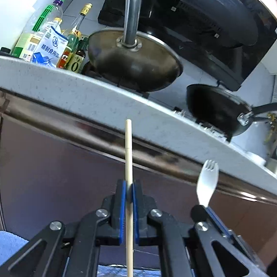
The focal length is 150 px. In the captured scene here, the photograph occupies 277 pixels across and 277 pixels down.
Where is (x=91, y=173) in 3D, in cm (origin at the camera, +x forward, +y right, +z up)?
(18.9, -6.2, -4.7)

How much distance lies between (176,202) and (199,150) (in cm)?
9.4

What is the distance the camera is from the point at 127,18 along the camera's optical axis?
0.225m

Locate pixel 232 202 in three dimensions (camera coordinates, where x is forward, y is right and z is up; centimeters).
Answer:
(25.4, 20.5, -13.3)

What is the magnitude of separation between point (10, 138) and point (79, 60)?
0.545 metres

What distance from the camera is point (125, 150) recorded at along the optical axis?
130 millimetres

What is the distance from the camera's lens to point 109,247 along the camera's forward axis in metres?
0.226

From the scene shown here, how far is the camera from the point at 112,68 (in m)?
0.388

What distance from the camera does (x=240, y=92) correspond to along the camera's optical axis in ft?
2.703

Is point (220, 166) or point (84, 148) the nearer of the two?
point (84, 148)

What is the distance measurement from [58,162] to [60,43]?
0.429 meters

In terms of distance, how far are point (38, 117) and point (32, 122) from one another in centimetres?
1.2

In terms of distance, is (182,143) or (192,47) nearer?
(182,143)

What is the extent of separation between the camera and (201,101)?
1.634ft

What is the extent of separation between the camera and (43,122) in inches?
6.41

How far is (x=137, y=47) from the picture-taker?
12.00 inches

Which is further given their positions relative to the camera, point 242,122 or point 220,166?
point 242,122
